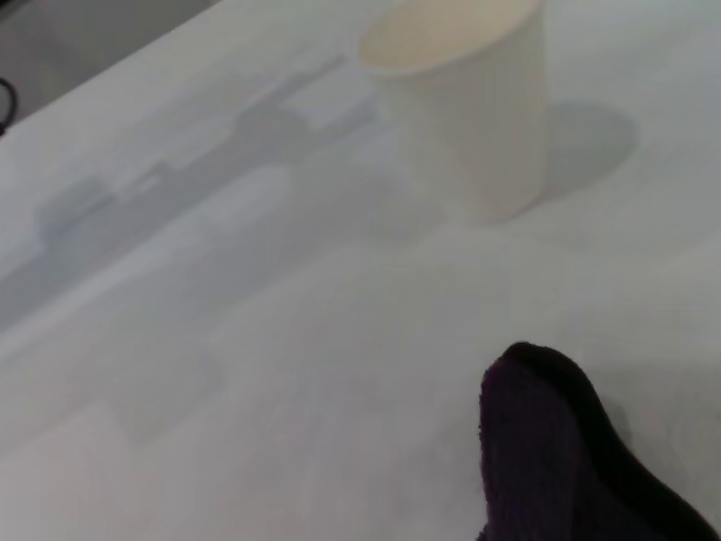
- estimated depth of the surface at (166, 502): 266 mm
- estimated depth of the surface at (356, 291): 308 mm
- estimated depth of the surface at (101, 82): 606 mm
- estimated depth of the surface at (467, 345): 265 mm
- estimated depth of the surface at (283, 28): 542 mm
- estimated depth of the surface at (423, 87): 257 mm
